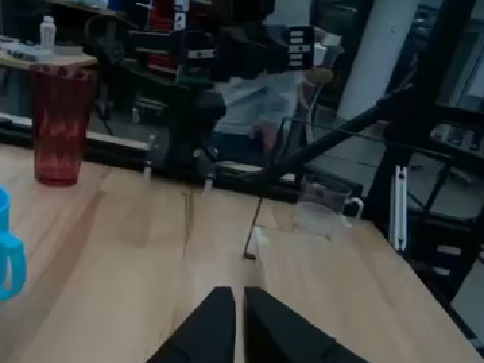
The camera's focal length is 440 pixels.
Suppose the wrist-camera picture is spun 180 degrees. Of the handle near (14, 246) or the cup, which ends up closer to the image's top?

the handle

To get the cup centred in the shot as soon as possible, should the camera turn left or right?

left

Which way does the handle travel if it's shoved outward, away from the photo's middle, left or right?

left

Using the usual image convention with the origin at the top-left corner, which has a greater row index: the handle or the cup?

the handle

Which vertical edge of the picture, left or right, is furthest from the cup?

right

